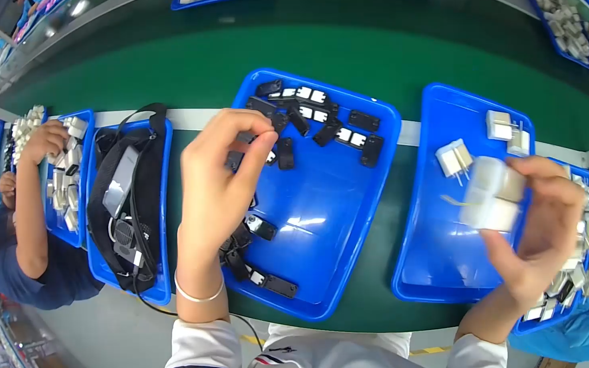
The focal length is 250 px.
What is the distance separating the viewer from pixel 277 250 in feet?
1.154

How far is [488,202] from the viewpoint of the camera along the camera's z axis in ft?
0.401

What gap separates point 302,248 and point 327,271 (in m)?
0.051

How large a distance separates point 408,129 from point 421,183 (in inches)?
3.46

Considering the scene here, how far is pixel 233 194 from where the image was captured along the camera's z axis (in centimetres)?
18.2

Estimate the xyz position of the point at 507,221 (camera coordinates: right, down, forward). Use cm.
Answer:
(14.9, 3.1, 12.3)

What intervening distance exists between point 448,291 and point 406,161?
217mm

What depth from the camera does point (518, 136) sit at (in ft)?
0.935

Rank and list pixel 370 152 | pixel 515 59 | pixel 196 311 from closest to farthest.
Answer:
pixel 196 311
pixel 370 152
pixel 515 59

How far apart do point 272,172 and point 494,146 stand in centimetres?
37.6

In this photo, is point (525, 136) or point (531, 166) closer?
point (531, 166)

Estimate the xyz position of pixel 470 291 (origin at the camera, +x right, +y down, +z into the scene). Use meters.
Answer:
(0.265, 0.175, 0.279)

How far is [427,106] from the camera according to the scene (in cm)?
31.3

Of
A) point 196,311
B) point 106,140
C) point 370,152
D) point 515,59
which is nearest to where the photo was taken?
point 196,311

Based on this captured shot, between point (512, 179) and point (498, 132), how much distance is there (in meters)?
0.263

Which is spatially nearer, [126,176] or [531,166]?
[531,166]

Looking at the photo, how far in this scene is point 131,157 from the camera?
35.3 centimetres

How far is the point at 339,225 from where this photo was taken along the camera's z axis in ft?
1.140

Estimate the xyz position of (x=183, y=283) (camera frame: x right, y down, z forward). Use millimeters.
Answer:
(-123, 114, 239)

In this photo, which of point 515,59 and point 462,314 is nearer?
point 462,314

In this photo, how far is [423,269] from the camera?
1.029 ft

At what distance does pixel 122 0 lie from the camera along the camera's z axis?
61.5 centimetres

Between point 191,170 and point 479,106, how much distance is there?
1.411ft
